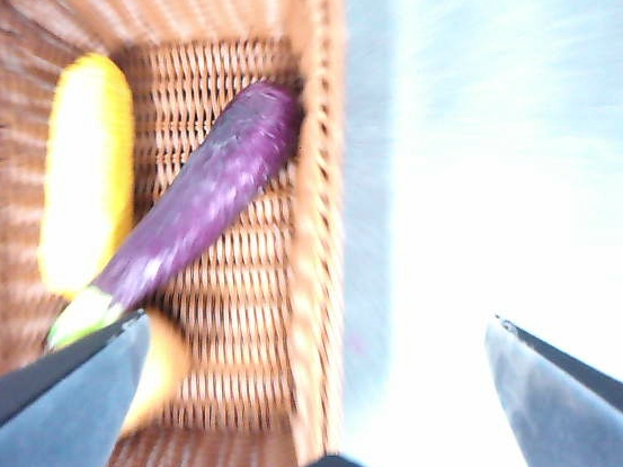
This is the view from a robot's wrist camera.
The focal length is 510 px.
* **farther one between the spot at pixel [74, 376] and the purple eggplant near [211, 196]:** the purple eggplant near [211, 196]
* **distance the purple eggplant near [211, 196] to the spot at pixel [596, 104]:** 205 millimetres
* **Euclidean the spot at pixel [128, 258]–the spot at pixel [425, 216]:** 157 millimetres
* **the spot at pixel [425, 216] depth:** 281 millimetres
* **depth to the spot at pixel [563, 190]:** 268 millimetres
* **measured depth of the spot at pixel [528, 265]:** 273 millimetres
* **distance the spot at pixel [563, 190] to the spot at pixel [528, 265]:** 44 millimetres
